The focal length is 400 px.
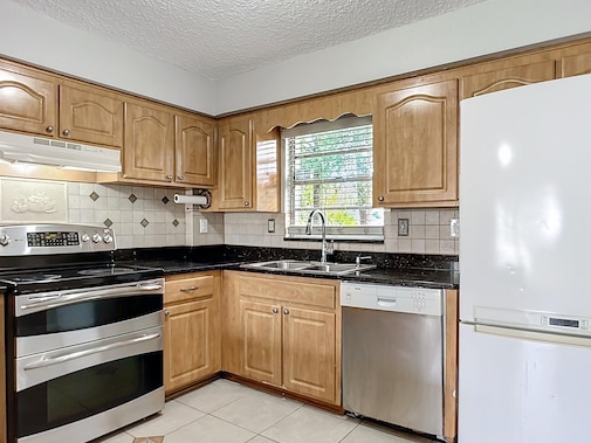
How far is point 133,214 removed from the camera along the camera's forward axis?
3.15m

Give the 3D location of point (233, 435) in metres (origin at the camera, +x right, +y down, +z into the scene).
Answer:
(-0.34, 1.19, 2.23)

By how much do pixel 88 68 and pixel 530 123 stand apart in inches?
98.4

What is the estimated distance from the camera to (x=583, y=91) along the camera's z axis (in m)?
1.43

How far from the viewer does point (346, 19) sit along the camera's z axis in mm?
2297

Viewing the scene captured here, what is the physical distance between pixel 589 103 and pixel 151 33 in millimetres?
2378

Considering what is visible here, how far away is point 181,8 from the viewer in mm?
2216

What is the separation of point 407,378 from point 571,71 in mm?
1762

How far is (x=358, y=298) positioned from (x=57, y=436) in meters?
1.66

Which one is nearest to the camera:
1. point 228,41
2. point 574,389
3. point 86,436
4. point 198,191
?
point 574,389

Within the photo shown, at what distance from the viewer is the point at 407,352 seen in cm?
210

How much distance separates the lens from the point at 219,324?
298 cm

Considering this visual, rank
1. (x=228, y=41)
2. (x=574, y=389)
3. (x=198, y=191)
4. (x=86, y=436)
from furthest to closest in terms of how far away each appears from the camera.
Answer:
(x=198, y=191) > (x=228, y=41) > (x=86, y=436) > (x=574, y=389)

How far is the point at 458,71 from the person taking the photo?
2.22 m

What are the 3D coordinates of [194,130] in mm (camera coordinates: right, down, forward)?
(-801, -731, 3239)

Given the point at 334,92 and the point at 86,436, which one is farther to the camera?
the point at 334,92

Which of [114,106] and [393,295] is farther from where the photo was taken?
[114,106]

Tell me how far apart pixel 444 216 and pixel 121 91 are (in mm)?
2306

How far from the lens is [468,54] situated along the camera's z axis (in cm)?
213

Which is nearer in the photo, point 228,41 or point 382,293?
point 382,293

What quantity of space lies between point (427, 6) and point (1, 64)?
7.63 ft

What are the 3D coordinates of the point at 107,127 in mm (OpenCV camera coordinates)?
(-1231, -614, 2679)

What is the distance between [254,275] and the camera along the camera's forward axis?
2778 millimetres
